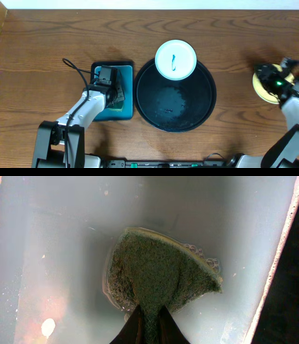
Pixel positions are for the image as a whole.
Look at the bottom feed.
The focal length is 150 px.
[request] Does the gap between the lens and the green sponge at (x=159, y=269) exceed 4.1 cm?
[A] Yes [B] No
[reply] A
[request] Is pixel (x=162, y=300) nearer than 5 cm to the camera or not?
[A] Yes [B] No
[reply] B
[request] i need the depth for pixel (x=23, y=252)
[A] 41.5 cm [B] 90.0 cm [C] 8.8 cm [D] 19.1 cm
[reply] C
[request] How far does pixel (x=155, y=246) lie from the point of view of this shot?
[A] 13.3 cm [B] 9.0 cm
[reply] B
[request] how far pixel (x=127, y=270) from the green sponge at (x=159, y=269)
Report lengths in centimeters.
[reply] 2.0 cm
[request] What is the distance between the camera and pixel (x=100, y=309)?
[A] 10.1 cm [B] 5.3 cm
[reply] A
